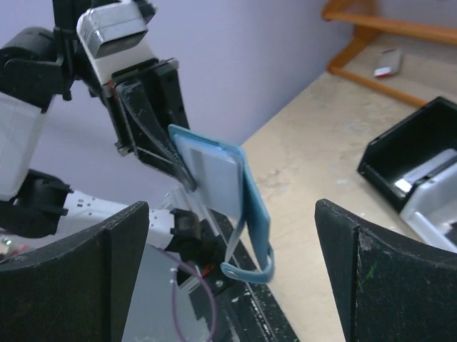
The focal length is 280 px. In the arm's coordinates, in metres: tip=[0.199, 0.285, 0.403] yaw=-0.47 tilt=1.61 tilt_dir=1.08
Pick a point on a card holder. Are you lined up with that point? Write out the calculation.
Card holder: at (254, 216)
Going straight down, the gripper lands at: (385, 338)
Error right in the picture ~ -0.017 m
Error up in the picture ~ 0.029 m
Picture right, in the arm's axes = (cos(yaw), sin(yaw)) = (cos(-0.47), sin(-0.47)) = (0.892, -0.453)
Picture up, in the arm's axes = (-sin(yaw), cos(yaw)) = (0.453, 0.892)
Move = error right * picture right + error up * picture up = -0.017 * (0.892, -0.453) + 0.029 * (0.453, 0.892) = (-0.002, 0.034) m
New position = tip + move = (0.199, 0.285) + (-0.002, 0.034) = (0.197, 0.319) m
Distance to move = sqrt((-0.002)**2 + 0.034**2) = 0.034 m
Lined up (within 0.02 m)? 0.034 >= 0.02, so no
